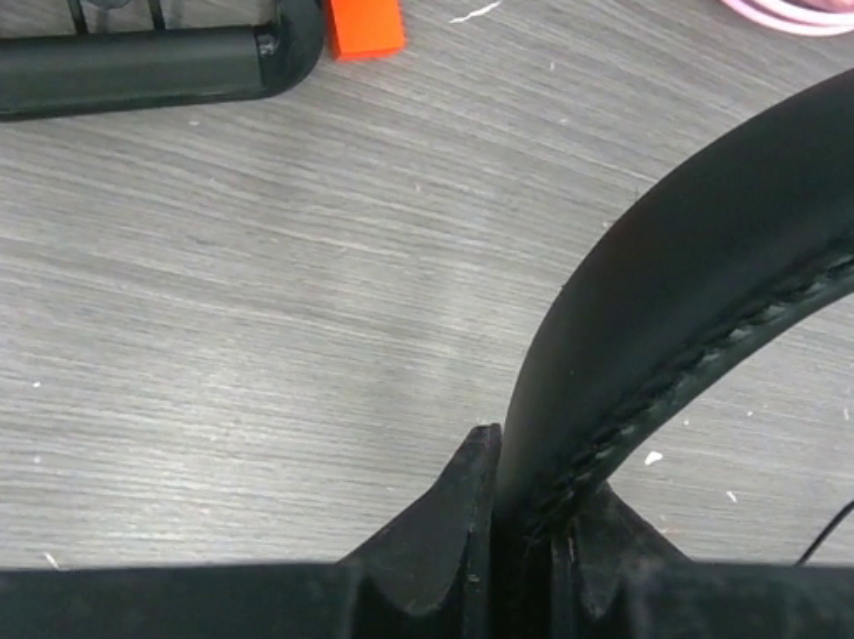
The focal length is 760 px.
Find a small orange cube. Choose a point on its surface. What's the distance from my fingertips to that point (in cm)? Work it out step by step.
Where the fingertips would meet: at (520, 451), depth ≈ 14.9 cm
Small orange cube: at (366, 26), depth ≈ 28.8 cm
Ahead = object depth - fingertip depth = 28.8 - 14.9 = 13.9 cm
Right of the fingertips ≈ -6.1 cm
Down from the fingertips ≈ -14.6 cm
Straight-line distance = √(ahead² + right² + down²) = √(13.9² + (-6.1)² + (-14.6)²) = 21.1 cm
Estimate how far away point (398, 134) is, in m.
0.324
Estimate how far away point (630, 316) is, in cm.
8.2
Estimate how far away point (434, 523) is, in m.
0.098
